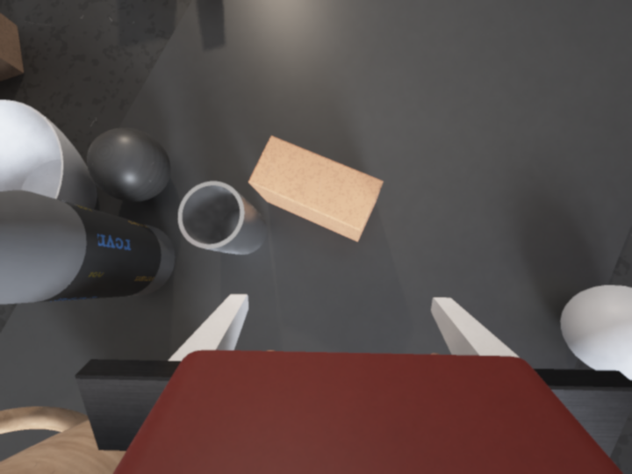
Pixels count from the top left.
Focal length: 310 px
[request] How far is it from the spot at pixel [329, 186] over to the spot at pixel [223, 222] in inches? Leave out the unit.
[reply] 3
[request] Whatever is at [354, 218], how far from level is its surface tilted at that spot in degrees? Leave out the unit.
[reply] 0
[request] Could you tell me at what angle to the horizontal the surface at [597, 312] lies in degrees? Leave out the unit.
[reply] 61
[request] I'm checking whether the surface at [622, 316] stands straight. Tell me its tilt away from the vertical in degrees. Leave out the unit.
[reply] 53
